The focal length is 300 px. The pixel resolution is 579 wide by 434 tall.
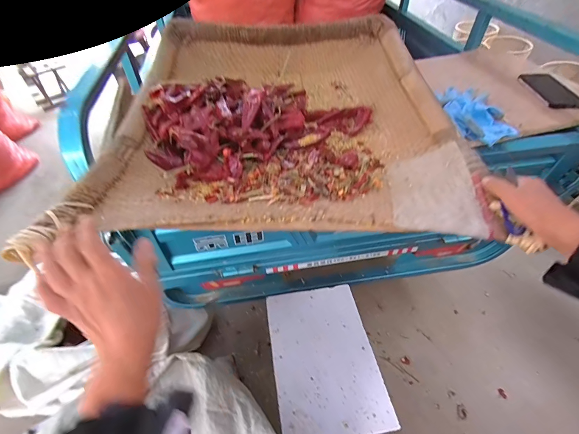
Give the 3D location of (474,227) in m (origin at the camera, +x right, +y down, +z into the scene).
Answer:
(0.265, 0.015, 0.438)

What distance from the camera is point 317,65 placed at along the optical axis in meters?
0.81

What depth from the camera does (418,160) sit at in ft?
1.84

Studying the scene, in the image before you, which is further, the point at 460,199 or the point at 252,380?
the point at 252,380

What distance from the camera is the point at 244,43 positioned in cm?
76.2

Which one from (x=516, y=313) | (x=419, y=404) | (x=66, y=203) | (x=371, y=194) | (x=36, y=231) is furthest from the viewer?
(x=516, y=313)

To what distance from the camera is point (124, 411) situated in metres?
0.25

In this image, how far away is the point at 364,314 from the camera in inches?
50.97

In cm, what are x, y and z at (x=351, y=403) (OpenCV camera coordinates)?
(14.2, 42.8, 70.0)

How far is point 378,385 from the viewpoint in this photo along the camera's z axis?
0.73 metres

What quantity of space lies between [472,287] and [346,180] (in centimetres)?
117.9

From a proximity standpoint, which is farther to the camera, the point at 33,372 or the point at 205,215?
the point at 33,372

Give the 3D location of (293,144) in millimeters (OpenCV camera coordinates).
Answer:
(7, -143, 591)

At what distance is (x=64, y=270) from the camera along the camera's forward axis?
29.6 centimetres

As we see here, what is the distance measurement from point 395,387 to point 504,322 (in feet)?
1.89

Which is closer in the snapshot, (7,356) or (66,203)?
(66,203)

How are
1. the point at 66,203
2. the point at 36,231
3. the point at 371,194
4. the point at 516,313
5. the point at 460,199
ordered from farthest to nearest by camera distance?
the point at 516,313
the point at 371,194
the point at 460,199
the point at 66,203
the point at 36,231

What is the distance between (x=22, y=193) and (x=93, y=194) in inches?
80.44

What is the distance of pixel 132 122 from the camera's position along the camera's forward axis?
570mm

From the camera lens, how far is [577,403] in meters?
1.10

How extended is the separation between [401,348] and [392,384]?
0.483 ft

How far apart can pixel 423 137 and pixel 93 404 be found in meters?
0.61

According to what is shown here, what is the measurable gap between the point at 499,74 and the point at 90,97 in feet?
3.62
